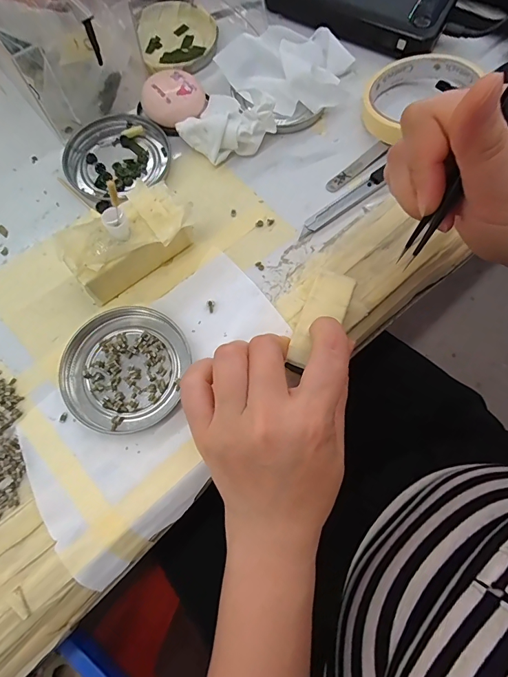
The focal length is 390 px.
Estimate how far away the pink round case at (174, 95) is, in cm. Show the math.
Endpoints: (141, 99), (206, 99)
True span: about 5.1 cm
Apparent span = 206 - 141 = 65 px
Depth = focal length * true span / apparent span = 390 * 5.1 / 65 = 30.6 cm
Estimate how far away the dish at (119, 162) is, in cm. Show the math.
Endpoints: (66, 180), (165, 133)
True span: about 8.5 cm
Apparent span = sqrt((165 - 66)^2 + (180 - 133)^2) = 110 px
Depth = focal length * true span / apparent span = 390 * 8.5 / 110 = 30.1 cm
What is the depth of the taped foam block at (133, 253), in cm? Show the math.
Endpoints: (73, 275), (181, 201)
True span: about 8.6 cm
Apparent span = sqrt((181 - 73)^2 + (275 - 201)^2) = 131 px
Depth = focal length * true span / apparent span = 390 * 8.6 / 131 = 25.6 cm
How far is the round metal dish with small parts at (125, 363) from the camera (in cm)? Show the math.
Endpoints: (59, 364), (191, 364)
True span: about 8.3 cm
Apparent span = 191 - 59 = 132 px
Depth = focal length * true span / apparent span = 390 * 8.3 / 132 = 24.5 cm
